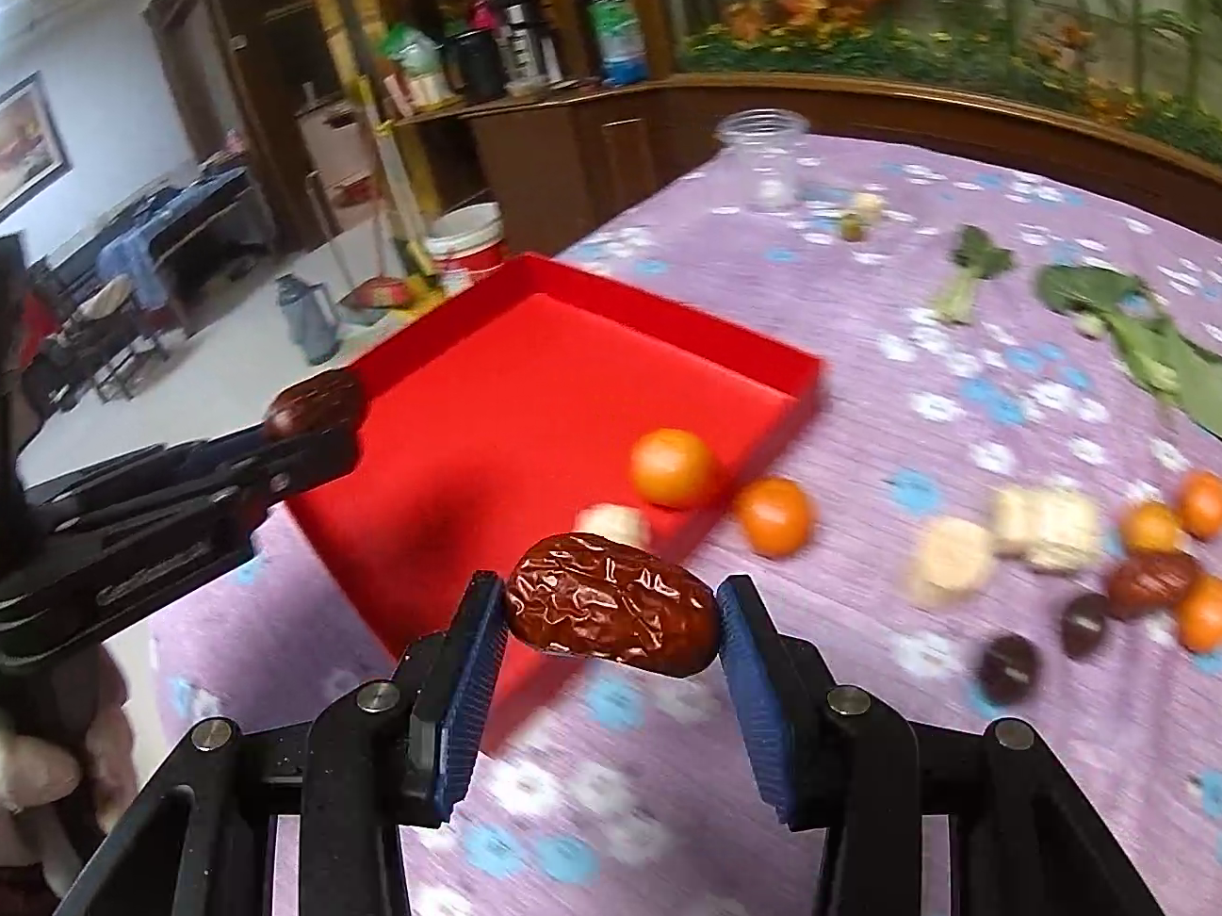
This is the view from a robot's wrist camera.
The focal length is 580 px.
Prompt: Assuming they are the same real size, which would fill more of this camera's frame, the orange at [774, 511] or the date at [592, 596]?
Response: the date

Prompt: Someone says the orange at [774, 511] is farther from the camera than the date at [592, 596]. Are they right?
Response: yes

